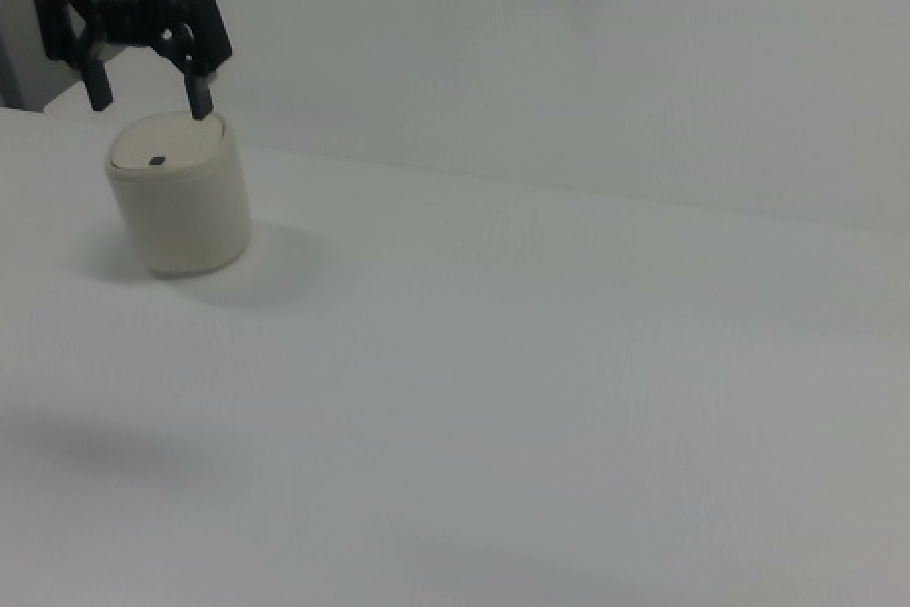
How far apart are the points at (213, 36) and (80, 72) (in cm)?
12.3
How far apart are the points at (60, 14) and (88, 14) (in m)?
0.027
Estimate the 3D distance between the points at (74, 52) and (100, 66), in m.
0.024
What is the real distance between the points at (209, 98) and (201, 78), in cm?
2.2
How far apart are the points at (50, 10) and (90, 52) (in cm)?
4.3
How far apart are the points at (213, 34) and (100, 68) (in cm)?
11.4
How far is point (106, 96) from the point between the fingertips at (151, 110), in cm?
4.3
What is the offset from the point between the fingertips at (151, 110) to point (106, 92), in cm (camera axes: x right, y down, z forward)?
-3.9, -1.6, 1.2
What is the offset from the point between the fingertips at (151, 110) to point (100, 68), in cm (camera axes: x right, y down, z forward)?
-4.2, -3.3, 0.2
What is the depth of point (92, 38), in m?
0.917
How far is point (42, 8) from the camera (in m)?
0.923
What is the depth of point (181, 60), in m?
0.906
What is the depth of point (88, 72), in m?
0.948
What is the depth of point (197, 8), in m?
0.878
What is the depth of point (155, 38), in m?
0.896
